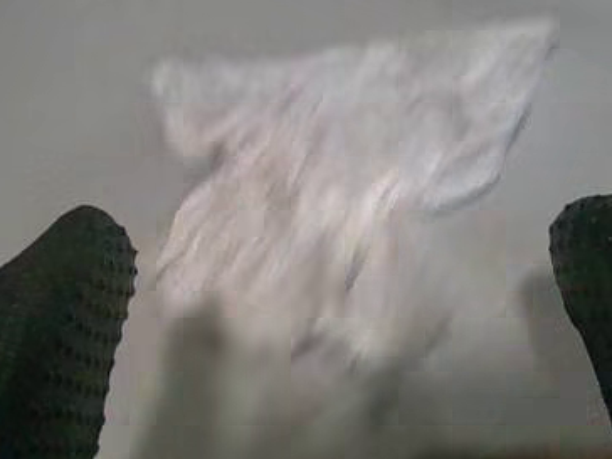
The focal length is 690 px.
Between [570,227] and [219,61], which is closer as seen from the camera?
[570,227]

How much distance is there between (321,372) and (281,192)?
0.184ft

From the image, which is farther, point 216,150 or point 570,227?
point 216,150

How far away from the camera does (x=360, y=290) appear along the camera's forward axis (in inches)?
6.14

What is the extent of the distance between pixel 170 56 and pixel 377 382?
0.16 m

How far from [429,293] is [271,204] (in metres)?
0.05

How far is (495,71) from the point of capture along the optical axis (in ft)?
0.66

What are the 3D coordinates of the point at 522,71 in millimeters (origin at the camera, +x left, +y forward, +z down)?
(-64, 199, -47)

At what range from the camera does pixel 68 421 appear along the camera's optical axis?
7.6 cm

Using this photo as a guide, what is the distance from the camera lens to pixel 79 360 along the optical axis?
0.08m

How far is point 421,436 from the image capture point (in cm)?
12.9

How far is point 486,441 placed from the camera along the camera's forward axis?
0.12 metres

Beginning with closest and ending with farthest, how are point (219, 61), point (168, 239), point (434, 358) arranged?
point (434, 358)
point (168, 239)
point (219, 61)

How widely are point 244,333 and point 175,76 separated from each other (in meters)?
0.11

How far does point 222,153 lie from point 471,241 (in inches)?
3.08

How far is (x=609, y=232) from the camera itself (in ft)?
0.30

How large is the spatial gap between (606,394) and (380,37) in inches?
6.47

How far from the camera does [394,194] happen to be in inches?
6.88

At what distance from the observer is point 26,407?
0.07 meters

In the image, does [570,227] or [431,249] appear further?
[431,249]

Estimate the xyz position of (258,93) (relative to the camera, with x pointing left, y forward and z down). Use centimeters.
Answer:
(1.6, 21.7, -4.4)

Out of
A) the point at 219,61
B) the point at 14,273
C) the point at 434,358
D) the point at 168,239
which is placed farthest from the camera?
the point at 219,61

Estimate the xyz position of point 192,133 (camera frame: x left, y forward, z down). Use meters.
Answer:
(0.035, 0.208, -0.030)
